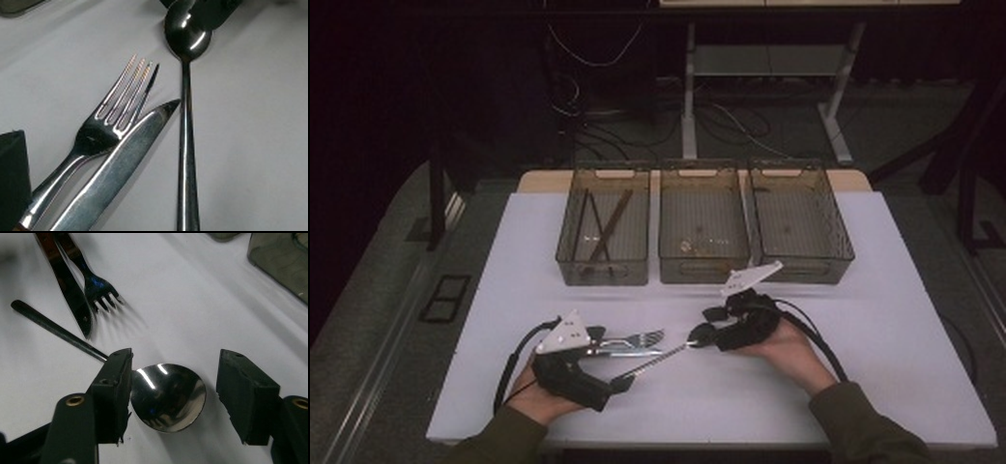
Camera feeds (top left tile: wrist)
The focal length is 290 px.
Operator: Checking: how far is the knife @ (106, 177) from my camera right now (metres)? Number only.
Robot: 0.136
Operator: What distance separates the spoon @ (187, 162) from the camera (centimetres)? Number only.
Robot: 14.9
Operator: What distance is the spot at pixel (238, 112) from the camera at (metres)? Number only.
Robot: 0.179
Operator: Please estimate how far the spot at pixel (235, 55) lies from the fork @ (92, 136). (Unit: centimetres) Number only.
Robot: 12.6
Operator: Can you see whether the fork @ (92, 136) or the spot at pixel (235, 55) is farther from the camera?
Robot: spot at pixel (235, 55)
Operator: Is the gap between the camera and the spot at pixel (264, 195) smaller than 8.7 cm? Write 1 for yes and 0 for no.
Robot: 0
